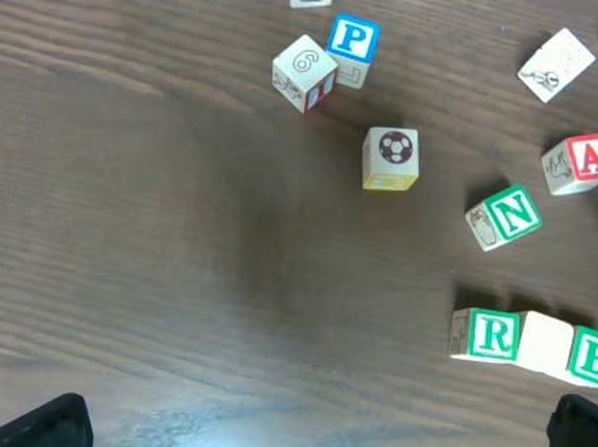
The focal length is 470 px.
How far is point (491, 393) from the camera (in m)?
0.292
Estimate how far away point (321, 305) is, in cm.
29.3
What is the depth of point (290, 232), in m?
0.300
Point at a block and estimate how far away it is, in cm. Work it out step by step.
Location: (304, 66)
Endpoints: (283, 52), (324, 94)
Size in pixels = sqrt((324 - 283)^2 + (94 - 52)^2) = 59 px
Physical size ≈ 3.6 cm
Distance = focal length * physical size / size in pixels = 470 * 3.6 / 59 = 28.7 cm
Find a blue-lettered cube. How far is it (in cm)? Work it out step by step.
Location: (356, 33)
Endpoints: (329, 44), (372, 58)
Size in pixels = sqrt((372 - 329)^2 + (58 - 44)^2) = 45 px
Physical size ≈ 2.9 cm
Distance = focal length * physical size / size in pixels = 470 * 2.9 / 45 = 30.3 cm
